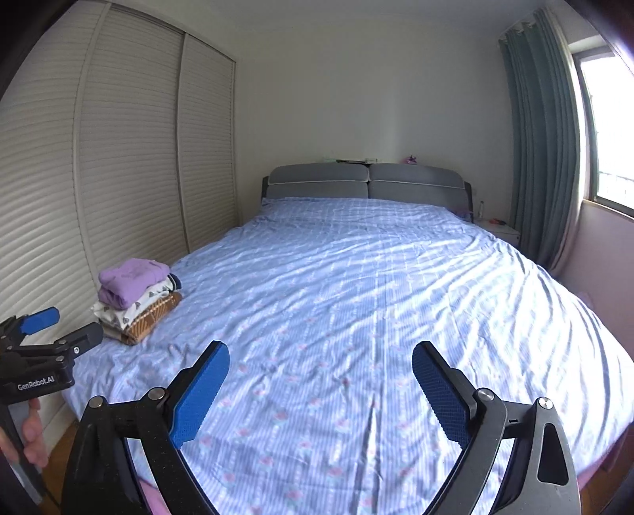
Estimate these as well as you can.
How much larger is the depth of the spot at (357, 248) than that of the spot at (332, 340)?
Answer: about 49.1 cm
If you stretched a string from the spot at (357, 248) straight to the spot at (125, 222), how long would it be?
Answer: about 136.6 cm
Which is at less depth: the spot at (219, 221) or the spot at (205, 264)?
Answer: the spot at (205, 264)
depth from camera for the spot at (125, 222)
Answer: about 111.4 cm
